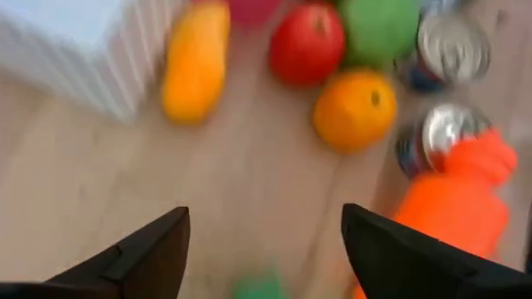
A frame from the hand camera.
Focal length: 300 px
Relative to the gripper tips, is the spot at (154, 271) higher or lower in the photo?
lower
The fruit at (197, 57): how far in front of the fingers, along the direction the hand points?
170 mm
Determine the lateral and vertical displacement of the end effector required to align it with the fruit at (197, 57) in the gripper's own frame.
44 mm left; 52 mm up
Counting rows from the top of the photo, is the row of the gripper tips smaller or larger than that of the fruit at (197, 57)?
larger
